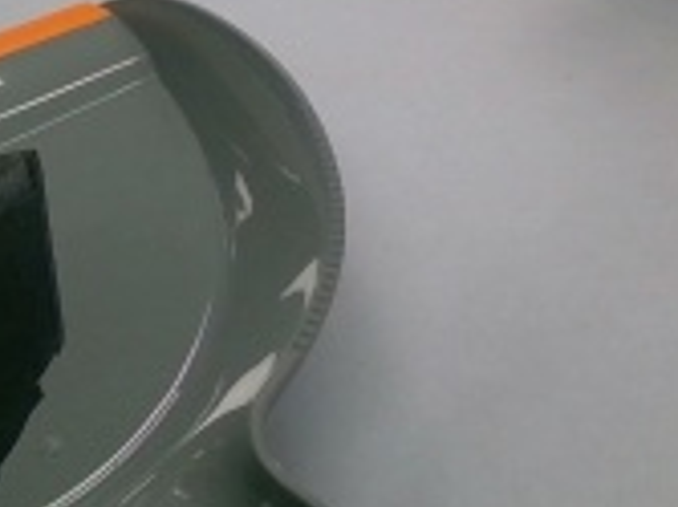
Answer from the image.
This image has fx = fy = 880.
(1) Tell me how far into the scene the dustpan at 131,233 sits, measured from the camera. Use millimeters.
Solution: 203
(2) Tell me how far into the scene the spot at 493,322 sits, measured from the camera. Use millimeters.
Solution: 200
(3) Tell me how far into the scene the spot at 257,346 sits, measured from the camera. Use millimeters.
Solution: 174
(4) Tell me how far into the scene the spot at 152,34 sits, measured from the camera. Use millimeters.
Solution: 237
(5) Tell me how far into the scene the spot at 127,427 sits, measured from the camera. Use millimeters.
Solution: 173
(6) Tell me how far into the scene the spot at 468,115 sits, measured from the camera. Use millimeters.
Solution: 246
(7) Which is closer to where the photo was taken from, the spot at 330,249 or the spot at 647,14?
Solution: spot at 330,249
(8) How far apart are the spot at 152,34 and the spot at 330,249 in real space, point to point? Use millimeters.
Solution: 101
